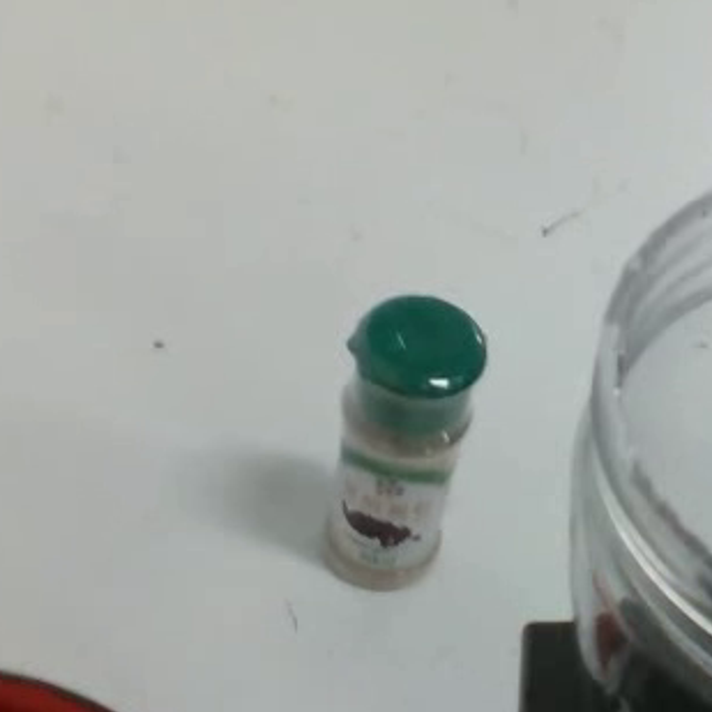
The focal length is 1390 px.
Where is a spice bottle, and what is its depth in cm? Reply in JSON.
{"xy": [420, 349], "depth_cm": 37.9}
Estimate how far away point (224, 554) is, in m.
0.452
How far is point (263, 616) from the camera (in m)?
0.441
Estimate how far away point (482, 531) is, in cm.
47.5
